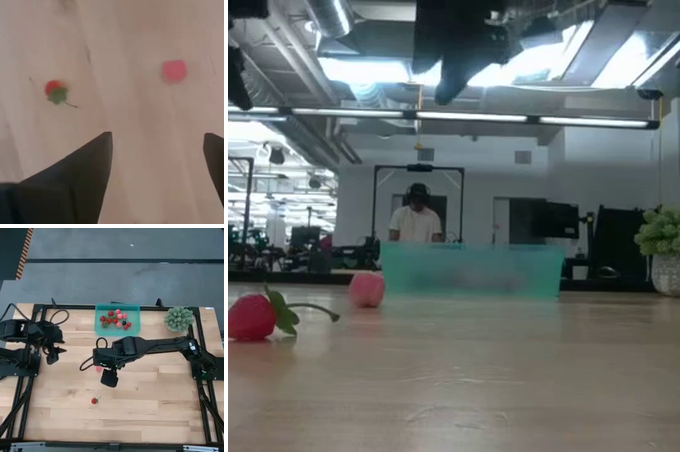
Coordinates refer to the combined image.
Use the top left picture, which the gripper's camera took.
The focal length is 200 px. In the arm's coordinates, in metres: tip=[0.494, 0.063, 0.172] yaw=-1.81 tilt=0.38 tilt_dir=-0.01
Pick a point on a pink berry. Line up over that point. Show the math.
Pink berry: pixel (174, 70)
Going straight down, the gripper lands at: (161, 126)
Offset right in the picture ~ 0.018 m
Offset up in the picture ~ 0.078 m
Picture right, in the arm's axes = (cos(yaw), sin(yaw)) = (cos(-1.81), sin(-1.81)) = (-0.237, -0.972)
Picture up, in the arm's axes = (-sin(yaw), cos(yaw)) = (0.972, -0.237)
Move = offset right * picture right + offset up * picture up = 0.018 * (-0.237, -0.972) + 0.078 * (0.972, -0.237) = (0.072, -0.036) m
New position = tip + move = (0.494, 0.063) + (0.072, -0.036) = (0.566, 0.027) m
Length of the move = sqrt(0.072**2 + (-0.036)**2) = 0.080 m
Lined up to begin with (within 0.02 m)? 0.080 >= 0.02, so no
